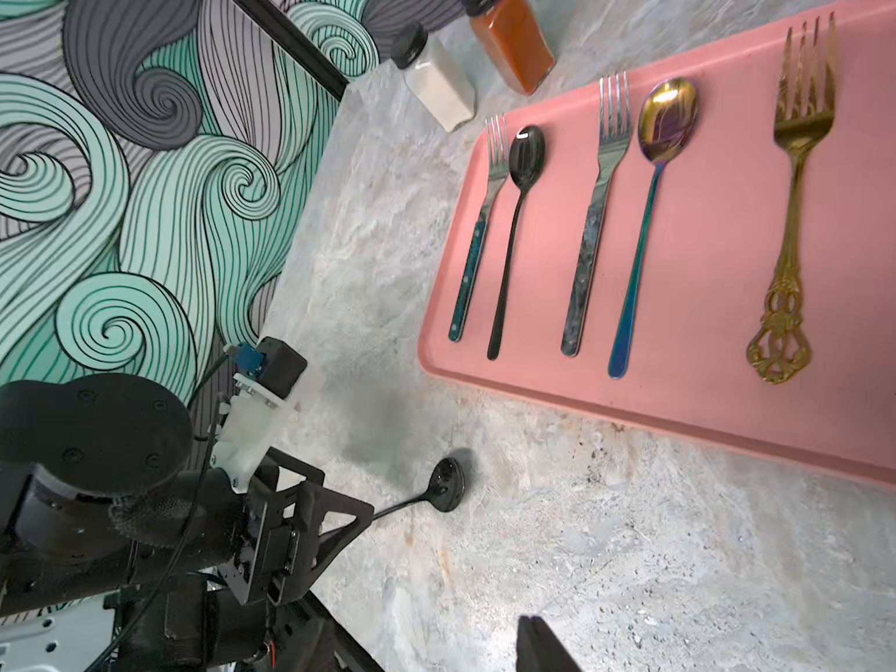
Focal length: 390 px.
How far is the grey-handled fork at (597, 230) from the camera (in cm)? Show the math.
Actual size: about 18.9 cm
Opposite edges: (584, 325), (620, 73)
Size in the image = sqrt((620 - 584)^2 + (325 - 73)^2) = 255 px
Depth = focal length * actual size / size in the image = 390 * 18.9 / 255 = 28.9 cm
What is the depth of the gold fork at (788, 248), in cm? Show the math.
Actual size: about 17.9 cm
Opposite edges: (775, 383), (807, 59)
Size in the image = sqrt((807 - 775)^2 + (383 - 59)^2) = 326 px
Depth = focal length * actual size / size in the image = 390 * 17.9 / 326 = 21.4 cm
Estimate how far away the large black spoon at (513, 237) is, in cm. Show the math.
Actual size: about 19.1 cm
Opposite edges: (493, 359), (532, 125)
Size in the image = sqrt((532 - 493)^2 + (359 - 125)^2) = 237 px
Depth = focal length * actual size / size in the image = 390 * 19.1 / 237 = 31.4 cm
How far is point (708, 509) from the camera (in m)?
0.217
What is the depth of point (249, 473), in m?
0.260
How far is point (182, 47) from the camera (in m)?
0.591
